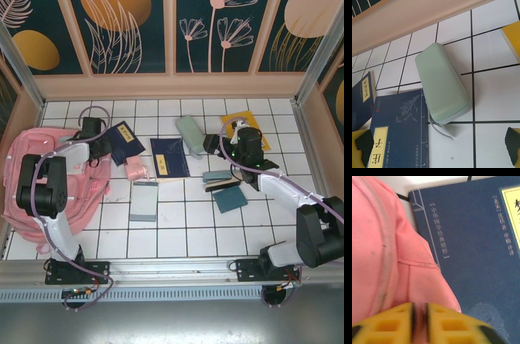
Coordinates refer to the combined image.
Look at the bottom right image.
the navy book located at <478, 251> from gripper fingertips (mm): 73
